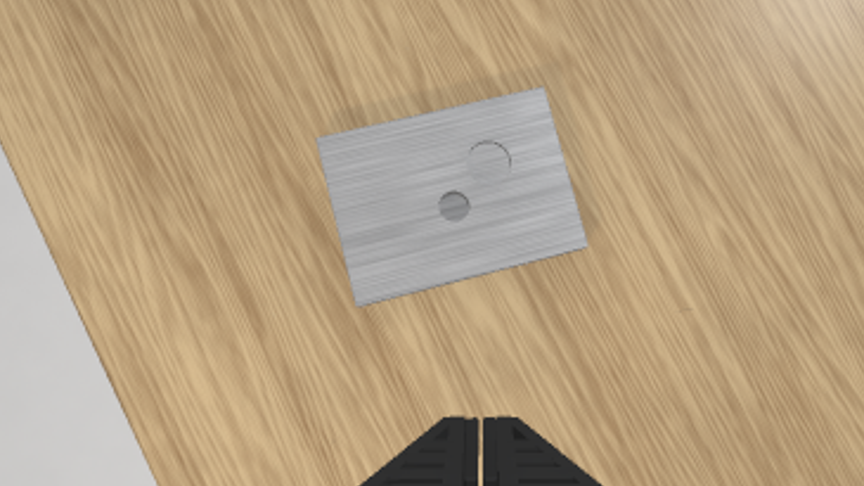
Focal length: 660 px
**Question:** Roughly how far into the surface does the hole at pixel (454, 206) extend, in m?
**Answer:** 0.008

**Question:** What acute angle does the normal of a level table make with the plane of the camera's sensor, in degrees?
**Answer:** 83

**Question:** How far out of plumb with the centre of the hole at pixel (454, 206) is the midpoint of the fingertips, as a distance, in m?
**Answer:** 0.071

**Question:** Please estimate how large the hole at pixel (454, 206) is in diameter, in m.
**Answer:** 0.014

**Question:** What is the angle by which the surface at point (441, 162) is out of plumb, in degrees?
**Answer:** 90

